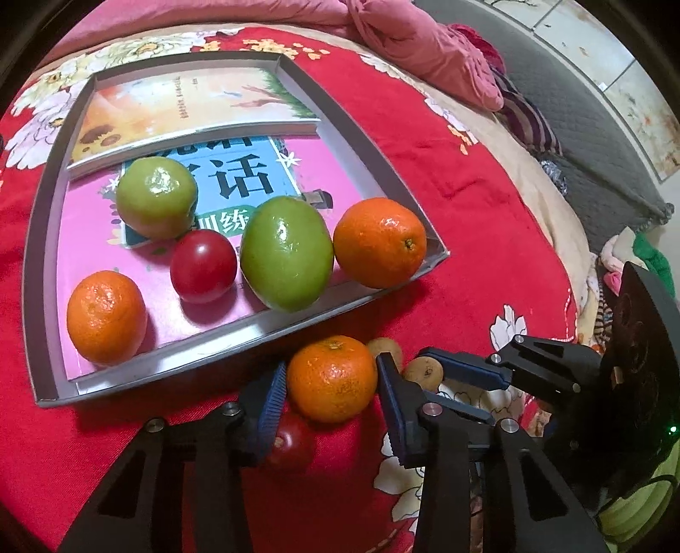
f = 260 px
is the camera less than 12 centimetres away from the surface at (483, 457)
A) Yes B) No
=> A
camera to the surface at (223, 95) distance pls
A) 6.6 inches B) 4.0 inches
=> A
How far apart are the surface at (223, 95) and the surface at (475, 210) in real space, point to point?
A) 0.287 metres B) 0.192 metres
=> A
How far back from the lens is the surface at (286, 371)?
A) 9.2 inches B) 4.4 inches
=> B
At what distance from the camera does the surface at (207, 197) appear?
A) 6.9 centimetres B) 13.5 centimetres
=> B
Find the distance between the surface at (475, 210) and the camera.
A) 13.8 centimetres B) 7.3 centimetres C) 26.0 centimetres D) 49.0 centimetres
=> C
